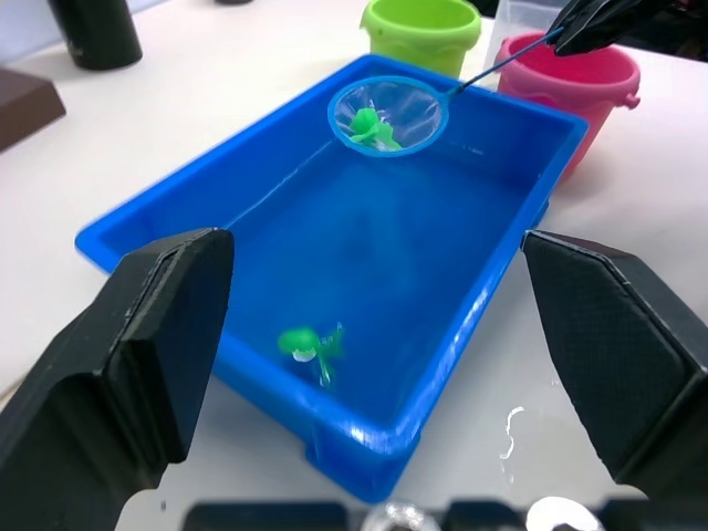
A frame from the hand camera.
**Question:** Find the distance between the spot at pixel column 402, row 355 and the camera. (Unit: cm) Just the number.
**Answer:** 22.4

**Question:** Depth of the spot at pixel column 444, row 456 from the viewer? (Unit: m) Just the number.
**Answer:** 0.195

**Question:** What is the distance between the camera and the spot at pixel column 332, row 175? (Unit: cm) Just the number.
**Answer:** 32.9

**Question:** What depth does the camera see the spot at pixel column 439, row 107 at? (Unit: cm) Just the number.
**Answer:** 26.6

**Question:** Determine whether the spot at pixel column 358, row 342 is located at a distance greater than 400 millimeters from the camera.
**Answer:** No.

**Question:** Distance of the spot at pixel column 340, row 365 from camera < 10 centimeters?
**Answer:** No.

